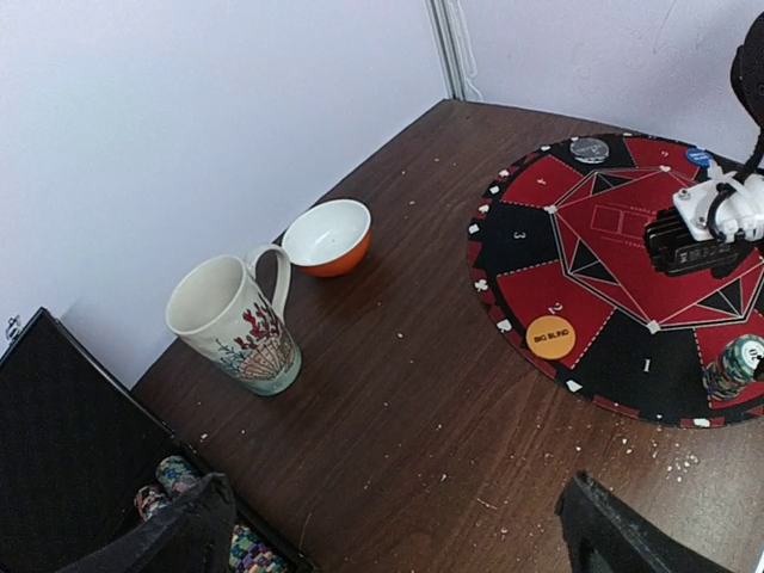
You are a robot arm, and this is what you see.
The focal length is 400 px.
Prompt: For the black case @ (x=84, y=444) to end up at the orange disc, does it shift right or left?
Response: Right

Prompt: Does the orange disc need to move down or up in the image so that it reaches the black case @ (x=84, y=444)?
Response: Down

